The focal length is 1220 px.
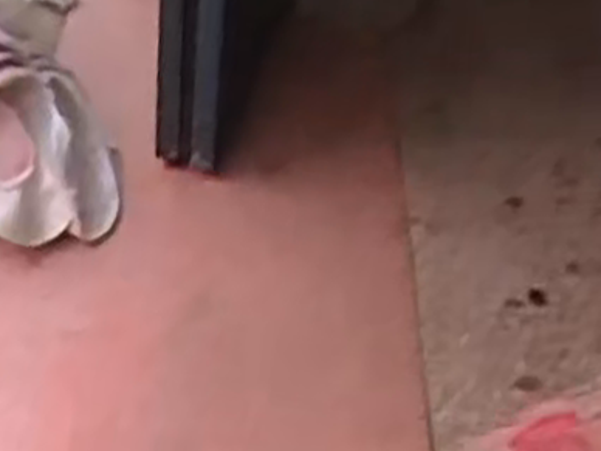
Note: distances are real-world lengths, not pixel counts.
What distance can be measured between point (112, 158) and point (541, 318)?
570mm

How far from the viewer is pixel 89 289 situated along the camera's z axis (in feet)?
4.679

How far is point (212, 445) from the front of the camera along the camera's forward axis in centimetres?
127.7

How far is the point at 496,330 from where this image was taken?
4.698ft

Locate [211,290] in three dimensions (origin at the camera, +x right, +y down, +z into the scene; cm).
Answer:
(-10.8, 7.8, 148.0)

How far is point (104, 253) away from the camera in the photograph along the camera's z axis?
1489mm

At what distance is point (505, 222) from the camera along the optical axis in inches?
63.01

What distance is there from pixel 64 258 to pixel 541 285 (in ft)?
1.879

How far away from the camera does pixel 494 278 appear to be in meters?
1.498

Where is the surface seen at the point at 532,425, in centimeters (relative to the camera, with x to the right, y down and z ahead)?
(5.2, 4.5, 29.1)

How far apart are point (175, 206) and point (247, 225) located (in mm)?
97

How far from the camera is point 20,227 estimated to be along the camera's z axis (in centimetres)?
145.1

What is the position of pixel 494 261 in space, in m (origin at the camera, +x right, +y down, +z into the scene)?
(0.233, 0.042, 1.525)

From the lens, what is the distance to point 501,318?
1452 mm

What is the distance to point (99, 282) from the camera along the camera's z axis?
1.444 m
